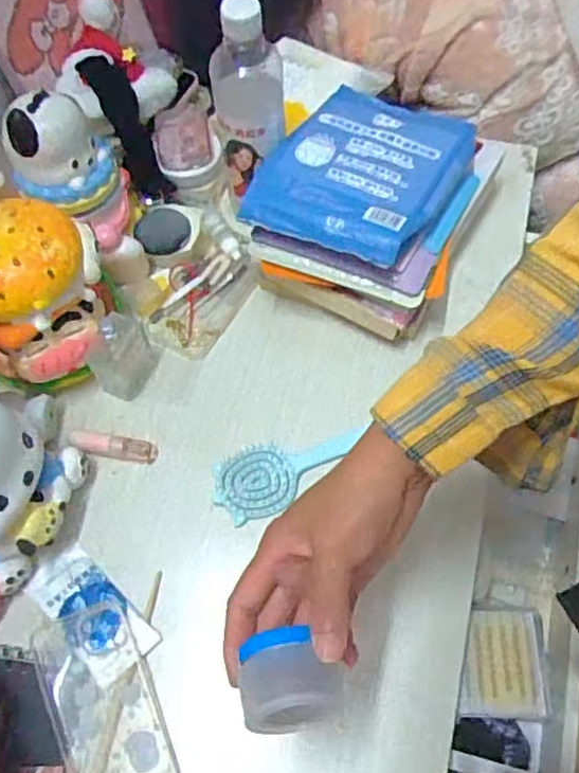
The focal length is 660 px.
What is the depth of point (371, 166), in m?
0.60
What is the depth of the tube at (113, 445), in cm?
60.2
